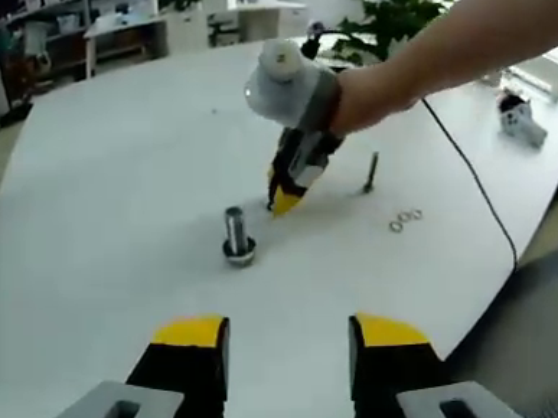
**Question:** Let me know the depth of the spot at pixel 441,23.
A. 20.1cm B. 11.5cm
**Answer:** A

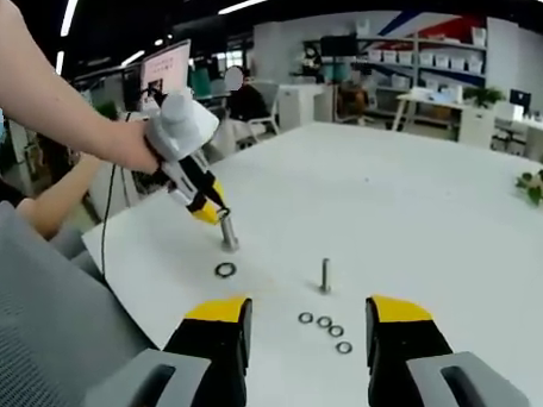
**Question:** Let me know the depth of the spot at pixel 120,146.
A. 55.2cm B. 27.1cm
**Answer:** B

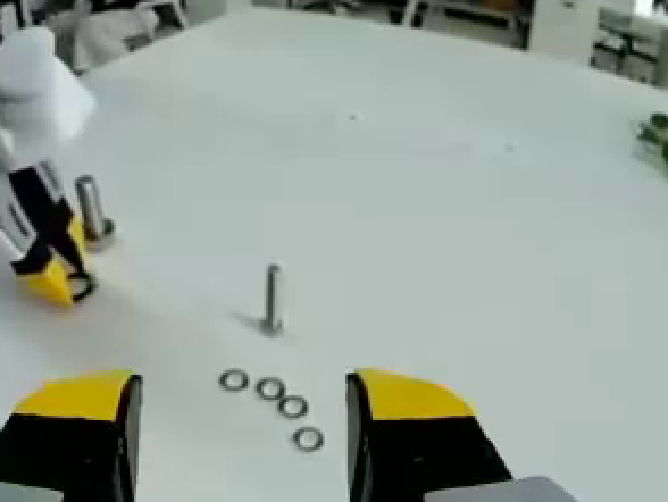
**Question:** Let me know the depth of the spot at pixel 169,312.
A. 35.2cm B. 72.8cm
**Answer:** A

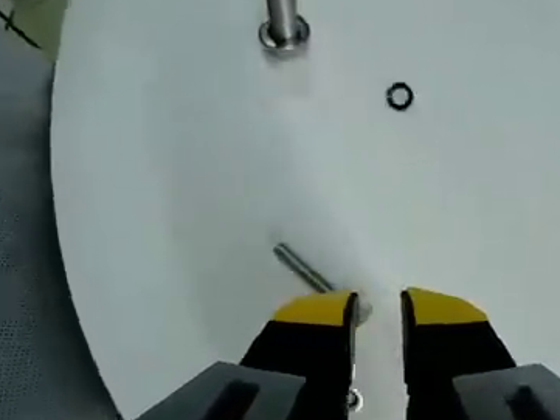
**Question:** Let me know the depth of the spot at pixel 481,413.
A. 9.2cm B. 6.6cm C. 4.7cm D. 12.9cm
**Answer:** C

